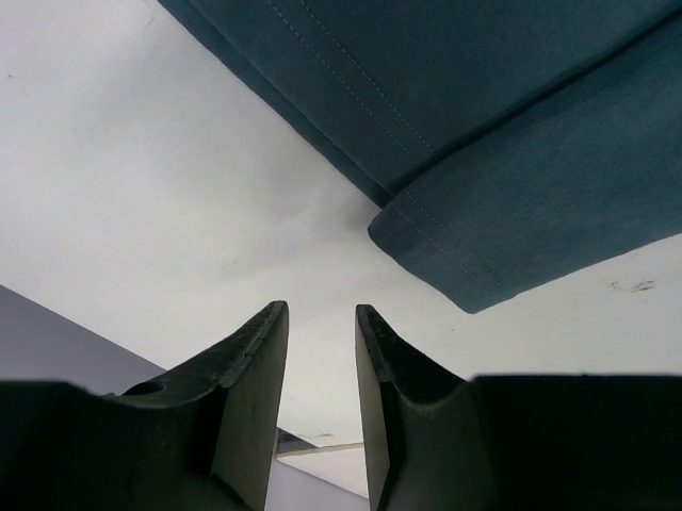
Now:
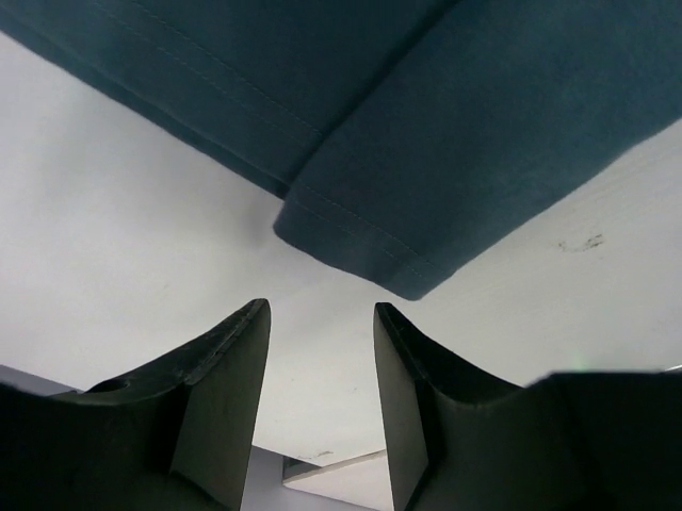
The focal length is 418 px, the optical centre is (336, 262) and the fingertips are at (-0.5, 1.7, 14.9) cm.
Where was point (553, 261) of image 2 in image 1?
[602, 297]
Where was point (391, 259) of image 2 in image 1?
[465, 274]
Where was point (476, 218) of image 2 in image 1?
[557, 253]
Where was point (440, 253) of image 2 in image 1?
[511, 277]
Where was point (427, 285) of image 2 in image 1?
[488, 302]
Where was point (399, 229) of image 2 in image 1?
[483, 250]
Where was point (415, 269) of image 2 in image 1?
[483, 286]
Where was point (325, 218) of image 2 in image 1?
[420, 230]
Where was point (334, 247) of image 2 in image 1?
[419, 257]
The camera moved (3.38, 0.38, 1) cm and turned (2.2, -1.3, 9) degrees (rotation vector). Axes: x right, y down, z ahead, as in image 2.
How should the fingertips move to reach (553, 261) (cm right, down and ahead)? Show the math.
In image 1: (602, 297)
Lens distortion: small
Corrected for the turn = (602, 297) rotated by (-2.2, 1.3, -9) degrees = (620, 270)
Disparity in x = 620 − 553 = 67 px
Pixels from centre = 620 − 336 = 284 px
Depth = (focal length × move right − pixels from centre × move ahead) ÷ disparity = (418 × 3.38 − 284 × 1) ÷ 67 = (1412.84 − 284) ÷ 67 = 1128.84 ÷ 67 = 16.8 cm
Right of the camera = (x − centre x) × depth ÷ focal length = (553 − 336) × 16.8 ÷ 418 = 8.7 cm
Down from the camera = (y − centre y) × depth ÷ focal length = (261 − 262) × 16.8 ÷ 418 = 0.0 cm
From the fingertips = (right, down, depth) − fingertips = (8.7, 0.0, 16.8) − (-0.5, 1.7, 14.9) = (9.2, -1.7, 1.9) cm
Between the fingers? no
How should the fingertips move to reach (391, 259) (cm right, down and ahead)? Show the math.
In image 1: (465, 274)
Lens distortion: small
Corrected for the turn = (465, 274) rotated by (-2.2, 1.3, -9) degrees = (477, 269)
Disparity in x = 477 − 391 = 86 px
Pixels from centre = 477 − 336 = 141 px
Depth = (focal length × move right − pixels from centre × move ahead) ÷ disparity = (418 × 3.38 − 141 × 1) ÷ 86 = (1412.84 − 141) ÷ 86 = 1271.84 ÷ 86 = 14.8 cm
Right of the camera = (x − centre x) × depth ÷ focal length = (391 − 336) × 14.8 ÷ 418 = 1.9 cm
Down from the camera = (y − centre y) × depth ÷ focal length = (259 − 262) × 14.8 ÷ 418 = -0.1 cm
From the fingertips = (right, down, depth) − fingertips = (1.9, -0.1, 14.8) − (-0.5, 1.7, 14.9) = (2.4, -1.8, -0.1) cm
Between the fingers? maybe
